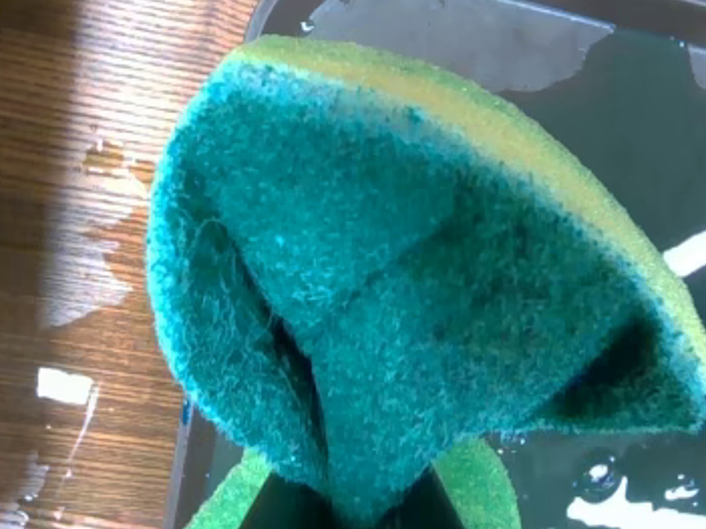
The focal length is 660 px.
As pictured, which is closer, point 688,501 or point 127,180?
point 127,180

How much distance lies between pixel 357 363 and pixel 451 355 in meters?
0.010

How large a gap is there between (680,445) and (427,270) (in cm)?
23.7

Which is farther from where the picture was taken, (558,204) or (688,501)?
(688,501)

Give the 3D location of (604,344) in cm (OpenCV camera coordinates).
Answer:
(2.7, 0.8, 6.9)

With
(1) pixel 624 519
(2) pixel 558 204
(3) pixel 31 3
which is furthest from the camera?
(1) pixel 624 519

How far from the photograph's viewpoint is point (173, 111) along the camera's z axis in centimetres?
20.0

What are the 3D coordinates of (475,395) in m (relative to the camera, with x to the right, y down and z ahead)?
(0.013, 0.014, 0.072)

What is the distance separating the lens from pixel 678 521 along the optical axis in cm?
27.3

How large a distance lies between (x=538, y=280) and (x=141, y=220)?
0.557 ft

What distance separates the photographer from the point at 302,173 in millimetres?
64

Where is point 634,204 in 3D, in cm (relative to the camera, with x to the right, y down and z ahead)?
(9.7, -2.1, 22.2)

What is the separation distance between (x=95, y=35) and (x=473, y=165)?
167mm

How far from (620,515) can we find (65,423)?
21.9 cm

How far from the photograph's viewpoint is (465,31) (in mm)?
197

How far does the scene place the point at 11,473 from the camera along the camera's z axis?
0.239m

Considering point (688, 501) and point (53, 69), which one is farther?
point (688, 501)

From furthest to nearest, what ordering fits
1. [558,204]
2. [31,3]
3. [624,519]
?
[624,519]
[31,3]
[558,204]

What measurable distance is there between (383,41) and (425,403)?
5.91 inches

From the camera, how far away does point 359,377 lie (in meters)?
0.073

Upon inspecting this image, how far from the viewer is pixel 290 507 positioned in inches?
2.77

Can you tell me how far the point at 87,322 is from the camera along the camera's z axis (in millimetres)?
222

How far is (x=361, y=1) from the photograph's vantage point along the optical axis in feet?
0.629
